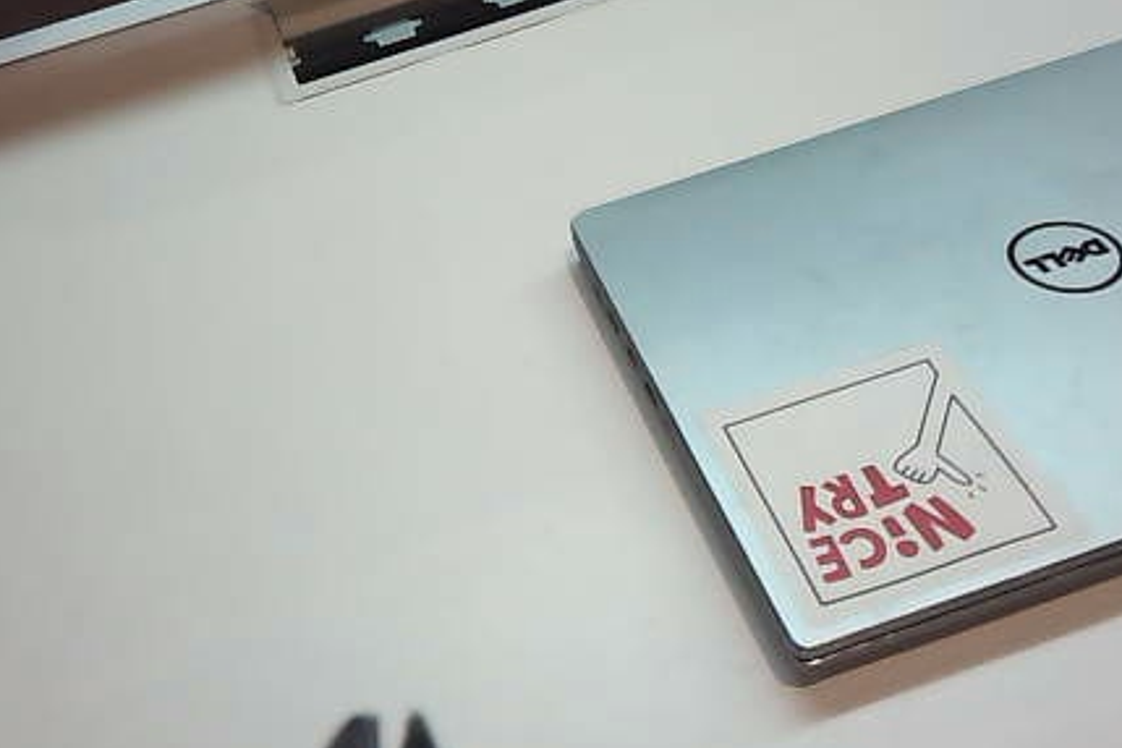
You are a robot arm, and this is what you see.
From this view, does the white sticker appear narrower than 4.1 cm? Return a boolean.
false
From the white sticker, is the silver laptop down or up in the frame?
up
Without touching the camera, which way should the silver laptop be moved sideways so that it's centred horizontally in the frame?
left
